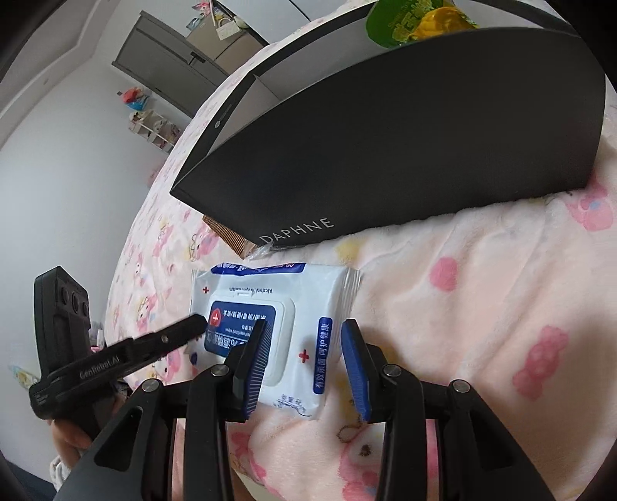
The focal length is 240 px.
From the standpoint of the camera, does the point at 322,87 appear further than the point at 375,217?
No

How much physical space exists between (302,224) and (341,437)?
0.148m

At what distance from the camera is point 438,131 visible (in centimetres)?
8.3

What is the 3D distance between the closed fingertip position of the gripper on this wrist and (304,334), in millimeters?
10

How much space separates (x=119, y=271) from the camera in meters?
0.688

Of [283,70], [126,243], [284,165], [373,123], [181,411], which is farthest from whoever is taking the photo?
[126,243]

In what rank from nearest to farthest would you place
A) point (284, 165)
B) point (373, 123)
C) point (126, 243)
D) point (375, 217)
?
point (373, 123), point (284, 165), point (375, 217), point (126, 243)

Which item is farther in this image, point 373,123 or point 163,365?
point 163,365

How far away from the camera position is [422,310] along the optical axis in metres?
0.112

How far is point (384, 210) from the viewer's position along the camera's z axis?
145 mm

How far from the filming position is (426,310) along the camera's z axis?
111 mm

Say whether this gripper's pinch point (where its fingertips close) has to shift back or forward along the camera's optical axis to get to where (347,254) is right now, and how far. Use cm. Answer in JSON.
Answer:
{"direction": "forward", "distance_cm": 3.5}

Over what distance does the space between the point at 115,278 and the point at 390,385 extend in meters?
1.030

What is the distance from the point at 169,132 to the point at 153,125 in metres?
0.234

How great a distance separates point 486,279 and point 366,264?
7.7cm

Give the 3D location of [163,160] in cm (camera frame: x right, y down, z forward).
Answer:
(-153.7, -111.4, 206.2)

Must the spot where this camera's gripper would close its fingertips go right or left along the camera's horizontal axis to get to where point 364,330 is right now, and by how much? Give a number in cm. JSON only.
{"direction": "right", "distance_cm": 3.3}

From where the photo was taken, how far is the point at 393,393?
68mm

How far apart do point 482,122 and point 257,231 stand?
18.1 cm

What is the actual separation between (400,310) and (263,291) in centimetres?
9.3

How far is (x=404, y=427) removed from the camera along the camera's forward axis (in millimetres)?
51

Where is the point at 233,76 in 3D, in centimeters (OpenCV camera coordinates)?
(-35.0, -92.2, 85.7)

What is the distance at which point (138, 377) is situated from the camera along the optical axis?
288 millimetres

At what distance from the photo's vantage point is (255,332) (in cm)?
10.7

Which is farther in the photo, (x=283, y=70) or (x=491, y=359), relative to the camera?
(x=283, y=70)

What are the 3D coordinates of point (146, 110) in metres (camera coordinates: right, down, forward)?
(-1.859, -1.800, 1.868)

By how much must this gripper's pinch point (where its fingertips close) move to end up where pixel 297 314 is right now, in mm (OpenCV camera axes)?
(-6, -5, 15)
